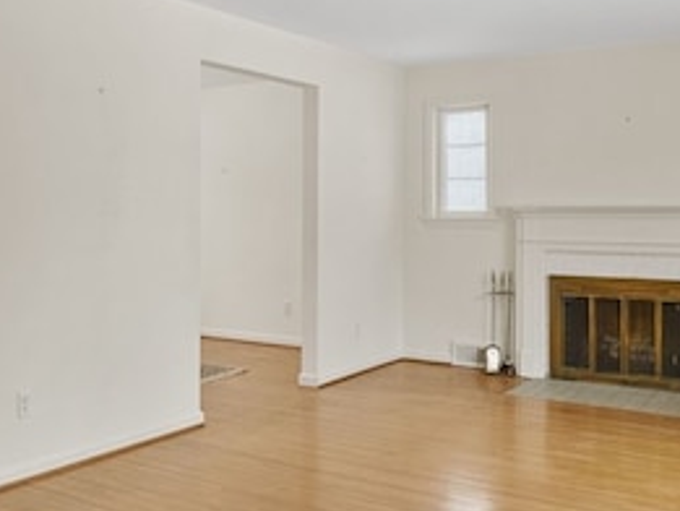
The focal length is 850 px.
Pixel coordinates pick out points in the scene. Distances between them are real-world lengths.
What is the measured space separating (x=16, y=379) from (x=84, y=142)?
1.23m

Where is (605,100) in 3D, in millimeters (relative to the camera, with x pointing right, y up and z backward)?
(2008, 1187, -6593)

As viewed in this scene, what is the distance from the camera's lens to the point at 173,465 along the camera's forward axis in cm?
434

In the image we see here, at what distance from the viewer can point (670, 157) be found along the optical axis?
21.0 feet

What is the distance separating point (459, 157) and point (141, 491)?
4.35 metres

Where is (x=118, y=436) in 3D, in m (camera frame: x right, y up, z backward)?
(-1.20, -0.97, -4.54)

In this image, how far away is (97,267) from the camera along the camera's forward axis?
173 inches

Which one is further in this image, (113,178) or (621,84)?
(621,84)

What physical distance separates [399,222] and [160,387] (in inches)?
126

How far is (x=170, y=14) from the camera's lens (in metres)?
4.81

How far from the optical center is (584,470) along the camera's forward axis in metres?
4.40

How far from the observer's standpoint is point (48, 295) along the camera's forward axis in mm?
4107

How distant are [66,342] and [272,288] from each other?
14.0ft

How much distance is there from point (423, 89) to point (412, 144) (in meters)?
0.48

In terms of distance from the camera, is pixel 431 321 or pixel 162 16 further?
pixel 431 321

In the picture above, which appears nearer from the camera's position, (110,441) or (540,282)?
(110,441)

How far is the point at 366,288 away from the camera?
693cm

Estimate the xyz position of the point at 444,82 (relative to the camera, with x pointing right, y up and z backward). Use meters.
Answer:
(0.87, 1.48, -7.25)

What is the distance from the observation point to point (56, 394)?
164 inches

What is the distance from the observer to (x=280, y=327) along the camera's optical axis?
841 centimetres

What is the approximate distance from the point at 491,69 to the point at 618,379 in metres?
2.63
